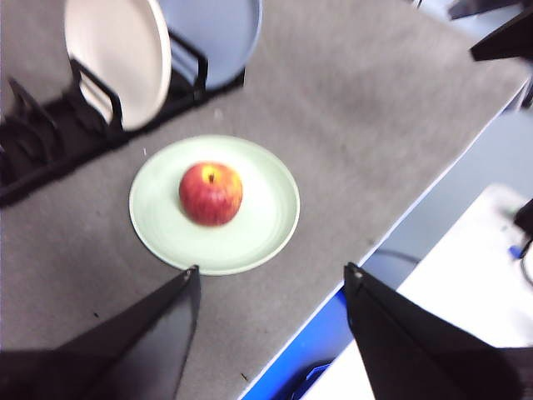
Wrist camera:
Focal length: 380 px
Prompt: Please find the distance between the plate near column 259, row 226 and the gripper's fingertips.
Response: Around 33.6 cm.

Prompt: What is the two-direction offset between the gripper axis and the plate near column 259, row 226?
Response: 1.7 cm to the left, 11.9 cm down.

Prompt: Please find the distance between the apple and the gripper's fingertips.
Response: Around 29.4 cm.

